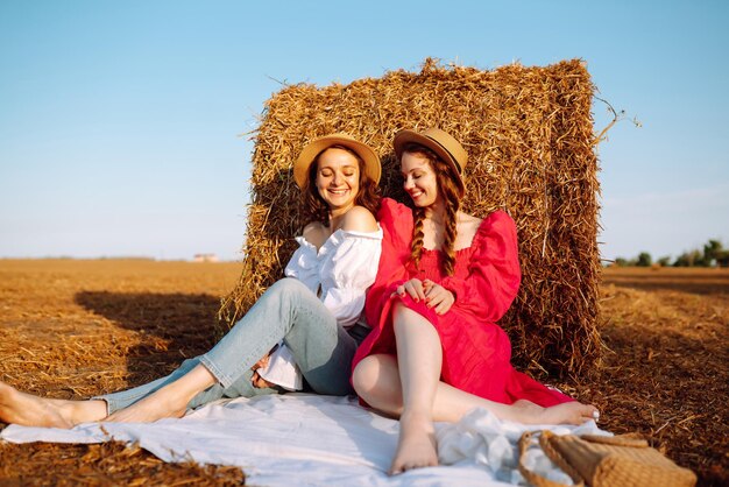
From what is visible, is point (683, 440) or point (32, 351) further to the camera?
point (32, 351)

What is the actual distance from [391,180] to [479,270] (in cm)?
121

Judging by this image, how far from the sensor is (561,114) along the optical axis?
413 centimetres

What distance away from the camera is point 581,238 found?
402cm

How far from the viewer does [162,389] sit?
9.48ft

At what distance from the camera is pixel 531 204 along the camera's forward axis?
13.5 feet

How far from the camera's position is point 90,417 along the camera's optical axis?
2.83 metres

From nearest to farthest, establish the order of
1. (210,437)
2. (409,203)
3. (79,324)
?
(210,437) → (409,203) → (79,324)

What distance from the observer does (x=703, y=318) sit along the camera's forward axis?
7.11 metres

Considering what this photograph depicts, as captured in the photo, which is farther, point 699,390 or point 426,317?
point 699,390

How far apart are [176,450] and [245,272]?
6.90 feet

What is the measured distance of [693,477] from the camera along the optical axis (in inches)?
82.1

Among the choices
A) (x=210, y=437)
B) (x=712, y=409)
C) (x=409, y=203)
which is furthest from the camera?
(x=409, y=203)

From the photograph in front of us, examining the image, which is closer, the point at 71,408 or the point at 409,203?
the point at 71,408

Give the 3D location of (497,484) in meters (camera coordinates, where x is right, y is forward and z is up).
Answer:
(0.46, 2.11, -0.83)

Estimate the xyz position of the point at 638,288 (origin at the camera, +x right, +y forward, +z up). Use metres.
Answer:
(4.76, 10.66, -0.78)

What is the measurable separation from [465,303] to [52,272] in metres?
12.7

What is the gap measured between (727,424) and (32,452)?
10.8 ft

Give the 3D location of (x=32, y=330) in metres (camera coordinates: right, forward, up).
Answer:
(-3.07, 5.68, -0.80)

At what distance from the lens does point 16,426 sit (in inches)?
104

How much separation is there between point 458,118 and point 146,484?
3.02m

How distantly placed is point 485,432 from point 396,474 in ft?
1.31

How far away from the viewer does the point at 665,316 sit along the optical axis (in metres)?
7.04
